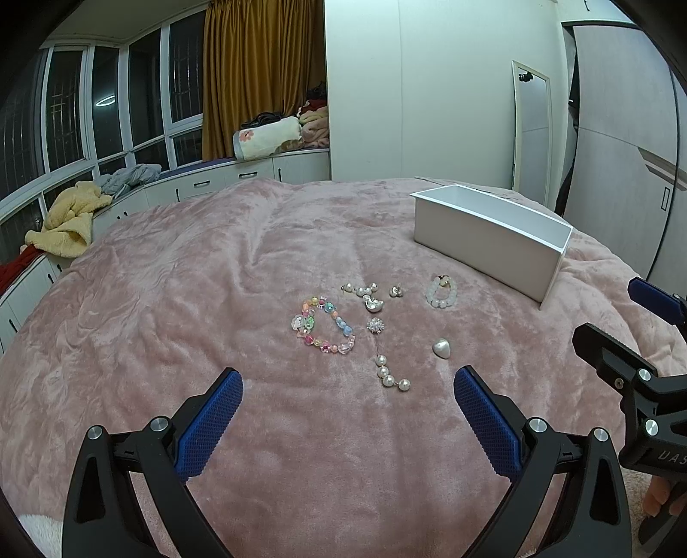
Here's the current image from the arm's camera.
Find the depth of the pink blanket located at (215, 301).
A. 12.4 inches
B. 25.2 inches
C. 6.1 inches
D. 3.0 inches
A. 12.4 inches

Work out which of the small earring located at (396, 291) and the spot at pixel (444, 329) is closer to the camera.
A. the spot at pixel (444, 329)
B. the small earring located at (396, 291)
A. the spot at pixel (444, 329)

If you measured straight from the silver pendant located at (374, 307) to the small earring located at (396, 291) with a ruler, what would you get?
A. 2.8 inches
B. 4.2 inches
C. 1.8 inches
C. 1.8 inches

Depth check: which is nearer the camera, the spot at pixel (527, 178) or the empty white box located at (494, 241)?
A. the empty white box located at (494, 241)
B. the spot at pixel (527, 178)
A. the empty white box located at (494, 241)

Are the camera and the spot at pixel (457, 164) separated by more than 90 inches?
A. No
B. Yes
A. No

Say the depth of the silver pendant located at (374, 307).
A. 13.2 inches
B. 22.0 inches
A. 13.2 inches

